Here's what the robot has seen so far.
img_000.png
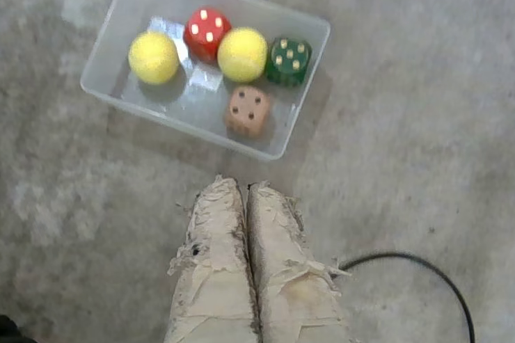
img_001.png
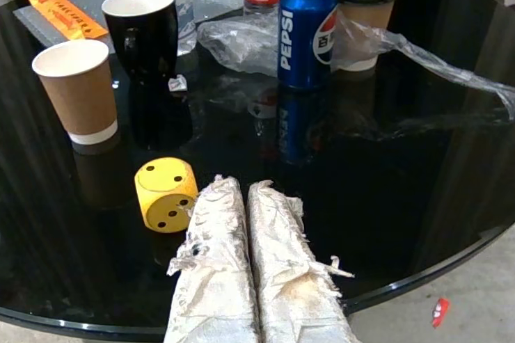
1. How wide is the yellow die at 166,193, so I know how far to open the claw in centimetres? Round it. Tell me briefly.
Edge to edge, the yellow die at 166,193 spans 5 cm.
